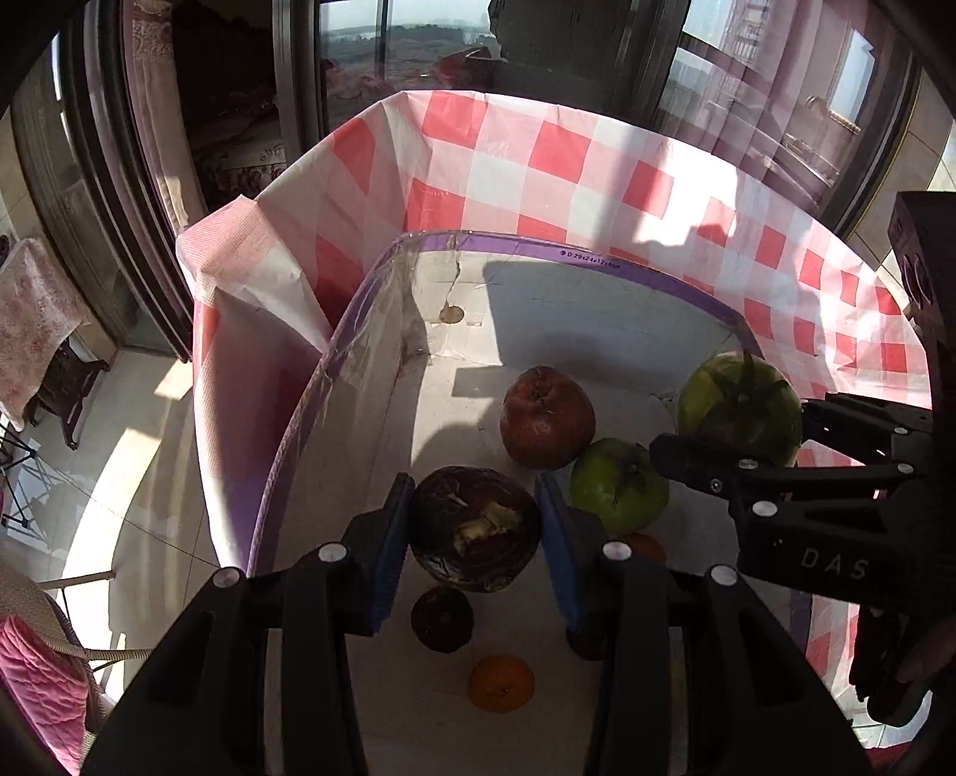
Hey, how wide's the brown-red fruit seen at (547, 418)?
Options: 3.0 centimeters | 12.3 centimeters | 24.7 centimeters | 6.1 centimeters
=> 6.1 centimeters
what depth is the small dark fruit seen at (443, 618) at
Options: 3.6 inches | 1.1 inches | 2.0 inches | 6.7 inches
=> 6.7 inches
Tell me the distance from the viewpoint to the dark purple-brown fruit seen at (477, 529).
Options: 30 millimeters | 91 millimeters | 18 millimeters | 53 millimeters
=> 91 millimeters
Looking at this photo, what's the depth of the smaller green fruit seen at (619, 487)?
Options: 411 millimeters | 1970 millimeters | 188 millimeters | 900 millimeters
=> 188 millimeters
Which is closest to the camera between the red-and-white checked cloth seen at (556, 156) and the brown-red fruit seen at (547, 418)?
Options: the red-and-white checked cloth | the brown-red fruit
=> the brown-red fruit
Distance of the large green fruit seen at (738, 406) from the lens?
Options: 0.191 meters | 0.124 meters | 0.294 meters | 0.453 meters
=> 0.124 meters
